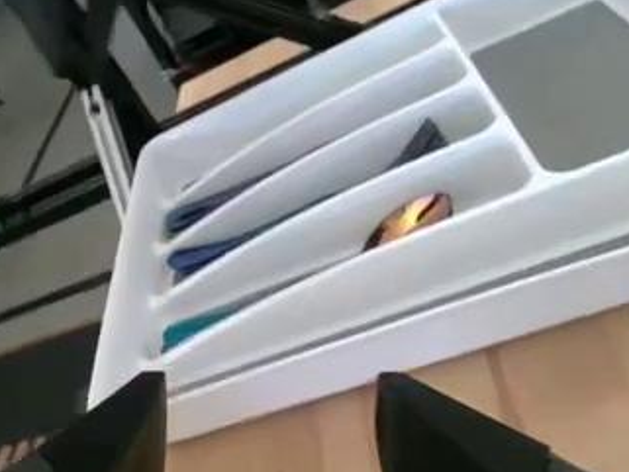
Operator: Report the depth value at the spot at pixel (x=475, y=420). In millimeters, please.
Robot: 88
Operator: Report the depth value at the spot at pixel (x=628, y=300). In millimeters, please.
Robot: 308
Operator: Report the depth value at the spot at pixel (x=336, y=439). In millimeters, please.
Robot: 318
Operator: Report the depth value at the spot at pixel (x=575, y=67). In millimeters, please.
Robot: 453
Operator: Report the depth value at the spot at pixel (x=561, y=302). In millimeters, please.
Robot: 305
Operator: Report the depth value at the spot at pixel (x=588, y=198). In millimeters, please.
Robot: 326
